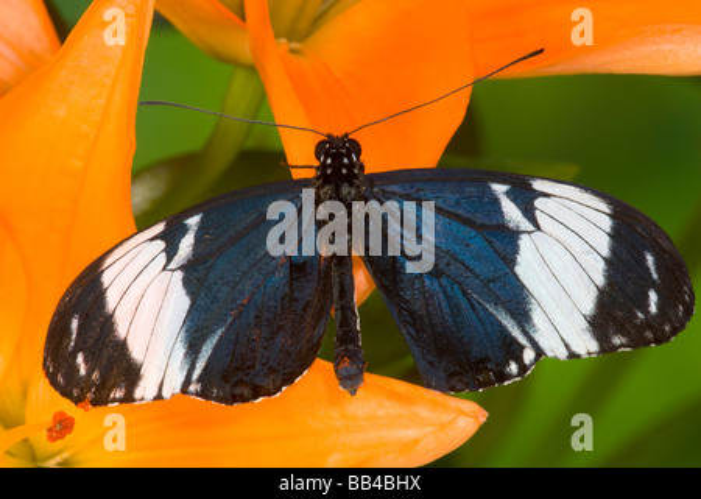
The depth of the butterfly at <432, 289> is 20.3 cm.
The depth of point <454, 328> is 20.2 cm.
Point <41, 223> sits 19.3 cm from the camera.
Point <531, 286> is at a depth of 19.9 cm.
From the viewpoint of this photo, the orange petal at <274, 429> is 19.4 cm away.
Point <452, 72> appears at a camera distance of 20.2 cm.
